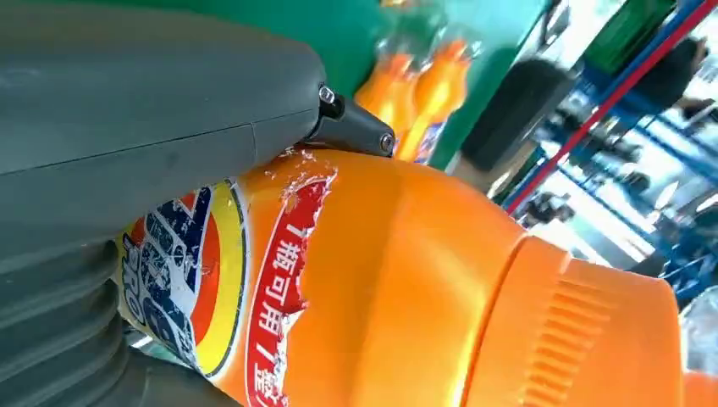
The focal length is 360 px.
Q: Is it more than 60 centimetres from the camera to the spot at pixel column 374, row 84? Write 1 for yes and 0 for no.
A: 0
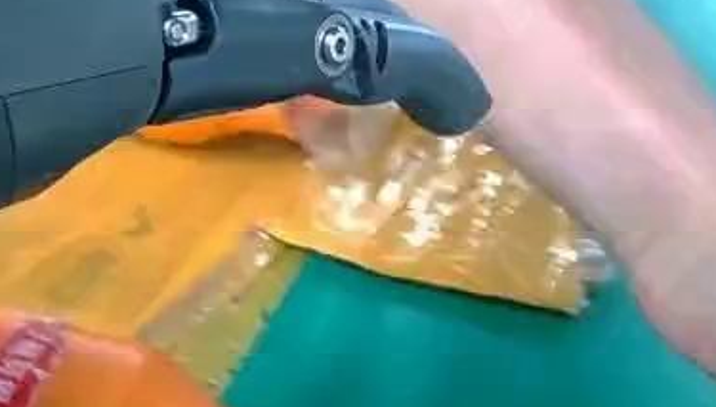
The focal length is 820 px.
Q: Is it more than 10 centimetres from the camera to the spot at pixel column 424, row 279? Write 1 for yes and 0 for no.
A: 1
